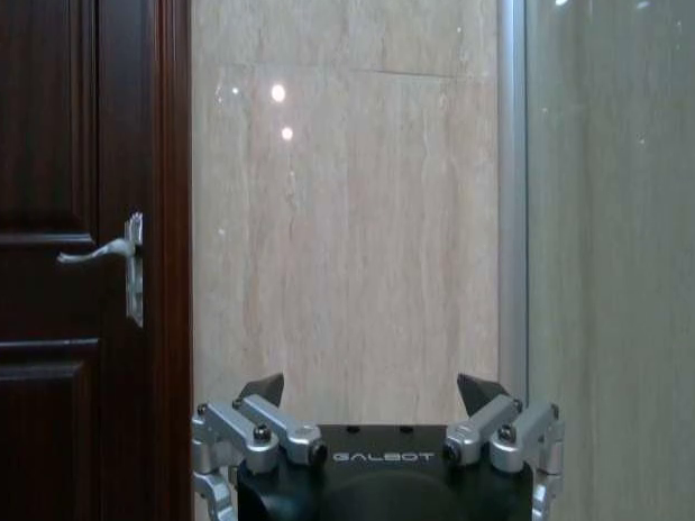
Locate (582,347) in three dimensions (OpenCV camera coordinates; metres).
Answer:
(0.421, 0.117, 0.642)

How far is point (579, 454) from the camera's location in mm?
643

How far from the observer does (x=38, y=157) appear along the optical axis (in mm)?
626

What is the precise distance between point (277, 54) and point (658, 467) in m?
0.882

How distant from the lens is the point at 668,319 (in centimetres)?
67.0

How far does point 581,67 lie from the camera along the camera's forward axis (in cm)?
63.3

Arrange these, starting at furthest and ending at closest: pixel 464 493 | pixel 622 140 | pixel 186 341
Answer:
pixel 622 140, pixel 186 341, pixel 464 493

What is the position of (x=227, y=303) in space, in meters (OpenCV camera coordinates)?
(-0.187, 0.050, 0.568)

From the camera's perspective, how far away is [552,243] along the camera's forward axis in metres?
0.618

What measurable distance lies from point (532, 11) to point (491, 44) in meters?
0.071

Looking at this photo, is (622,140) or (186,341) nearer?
(186,341)

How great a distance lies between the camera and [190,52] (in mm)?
547

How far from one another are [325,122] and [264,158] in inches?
4.18

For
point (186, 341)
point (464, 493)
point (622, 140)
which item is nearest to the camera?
point (464, 493)

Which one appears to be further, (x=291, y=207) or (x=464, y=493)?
(x=291, y=207)

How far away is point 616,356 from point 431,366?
356mm

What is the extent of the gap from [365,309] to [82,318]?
491 mm

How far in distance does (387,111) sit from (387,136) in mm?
31

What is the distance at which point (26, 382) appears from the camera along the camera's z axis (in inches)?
24.52

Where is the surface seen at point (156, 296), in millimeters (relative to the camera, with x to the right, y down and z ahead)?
(-284, 40, 542)

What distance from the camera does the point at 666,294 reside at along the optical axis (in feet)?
2.195

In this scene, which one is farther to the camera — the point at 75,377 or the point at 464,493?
the point at 75,377

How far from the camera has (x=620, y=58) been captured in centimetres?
65.0
